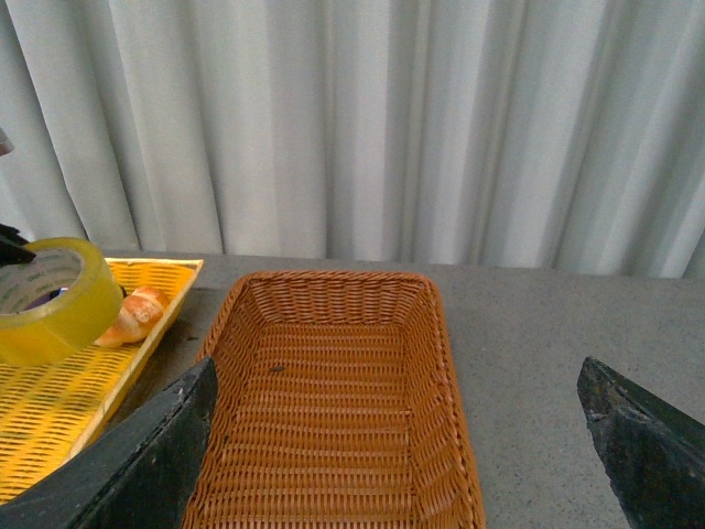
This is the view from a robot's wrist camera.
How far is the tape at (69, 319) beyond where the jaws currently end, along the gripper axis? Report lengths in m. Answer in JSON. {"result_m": 0.201}
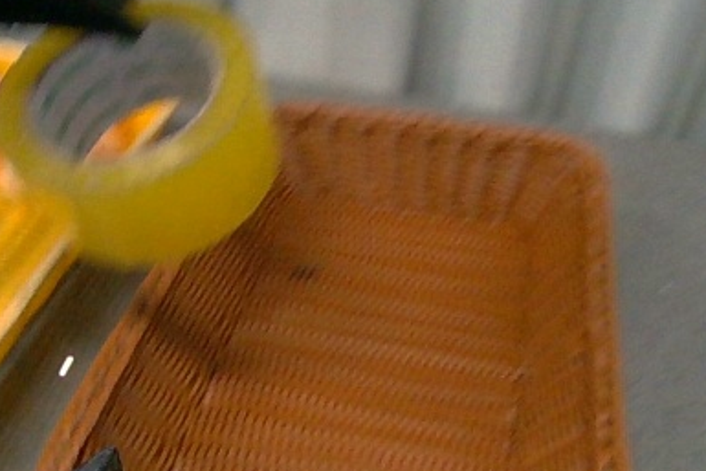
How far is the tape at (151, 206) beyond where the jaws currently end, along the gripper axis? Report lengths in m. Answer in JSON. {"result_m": 0.186}
